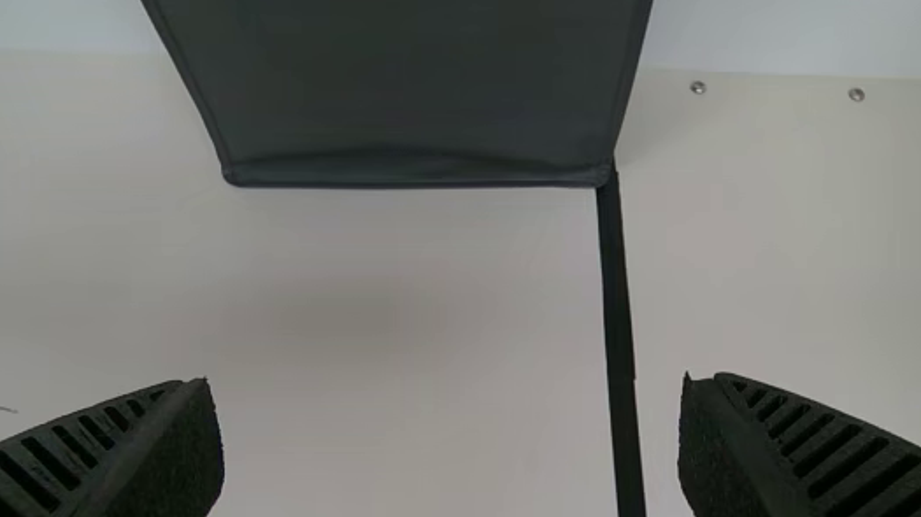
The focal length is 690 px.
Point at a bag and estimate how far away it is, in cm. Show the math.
Pixel: (344, 58)
Edges: (172, 59), (637, 59)
Size in the image = 637 - 172 = 465 px
Actual size: about 29.0 cm
Depth = focal length * actual size / size in the image = 690 * 29.0 / 465 = 43.0 cm
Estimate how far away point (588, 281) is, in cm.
50.2
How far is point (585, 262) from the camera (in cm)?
51.0
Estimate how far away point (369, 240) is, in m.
0.51
